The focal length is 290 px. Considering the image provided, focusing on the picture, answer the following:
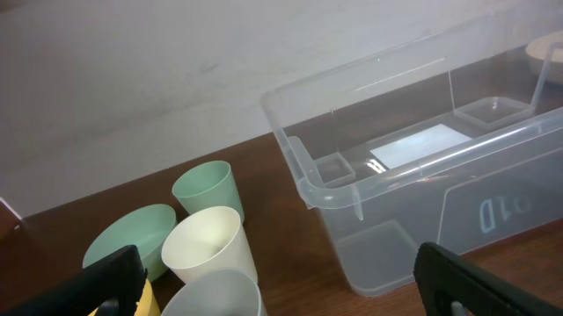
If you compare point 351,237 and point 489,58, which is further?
point 489,58

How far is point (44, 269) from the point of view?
43.7cm

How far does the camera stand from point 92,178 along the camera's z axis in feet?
2.02

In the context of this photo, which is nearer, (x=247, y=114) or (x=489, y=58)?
(x=489, y=58)

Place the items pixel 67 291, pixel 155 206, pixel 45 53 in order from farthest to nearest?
1. pixel 45 53
2. pixel 155 206
3. pixel 67 291

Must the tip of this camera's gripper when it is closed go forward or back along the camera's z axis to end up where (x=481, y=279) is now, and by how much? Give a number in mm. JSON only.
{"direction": "back", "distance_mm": 28}

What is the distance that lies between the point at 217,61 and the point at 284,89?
0.729 feet

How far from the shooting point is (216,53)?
550 millimetres

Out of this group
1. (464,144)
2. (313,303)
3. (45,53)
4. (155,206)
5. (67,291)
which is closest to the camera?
(67,291)

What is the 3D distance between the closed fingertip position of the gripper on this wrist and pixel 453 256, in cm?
5.2

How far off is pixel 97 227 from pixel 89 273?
1.693ft

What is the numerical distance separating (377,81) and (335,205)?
30.0 cm

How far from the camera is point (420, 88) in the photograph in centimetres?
43.8

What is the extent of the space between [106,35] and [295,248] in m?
0.50

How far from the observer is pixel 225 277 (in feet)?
0.72

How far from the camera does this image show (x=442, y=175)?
0.20 m

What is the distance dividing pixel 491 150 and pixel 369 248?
0.365ft

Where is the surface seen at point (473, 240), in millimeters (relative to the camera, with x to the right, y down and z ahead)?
(171, 74, 254)

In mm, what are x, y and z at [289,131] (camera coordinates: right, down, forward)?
(11, -42, 432)

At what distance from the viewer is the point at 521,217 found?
252mm

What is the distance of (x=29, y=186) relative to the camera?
1.980 ft

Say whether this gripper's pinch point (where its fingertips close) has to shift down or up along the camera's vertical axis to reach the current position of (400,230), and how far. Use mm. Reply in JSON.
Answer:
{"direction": "down", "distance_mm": 22}

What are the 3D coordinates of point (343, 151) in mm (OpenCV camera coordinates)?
(99, -12, 464)

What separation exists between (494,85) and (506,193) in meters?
0.30

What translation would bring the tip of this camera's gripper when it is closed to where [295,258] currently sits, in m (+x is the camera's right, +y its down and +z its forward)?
(0.015, 0.077, 0.221)

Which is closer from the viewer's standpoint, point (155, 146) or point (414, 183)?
point (414, 183)

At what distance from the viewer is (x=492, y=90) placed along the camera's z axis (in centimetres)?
45.4
